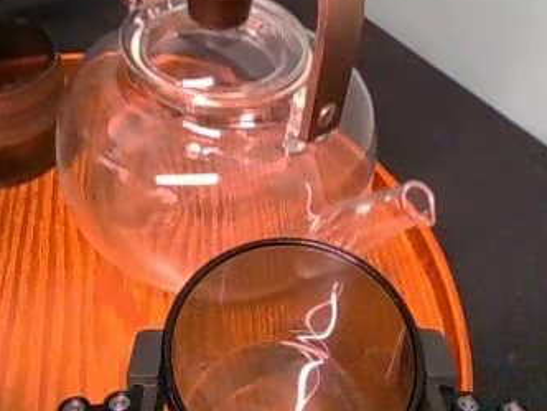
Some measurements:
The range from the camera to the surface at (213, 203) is 24cm.
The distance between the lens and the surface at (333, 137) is 25cm.
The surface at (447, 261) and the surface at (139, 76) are 17cm apart.
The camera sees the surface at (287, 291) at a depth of 20cm.
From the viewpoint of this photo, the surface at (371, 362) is 19cm away.
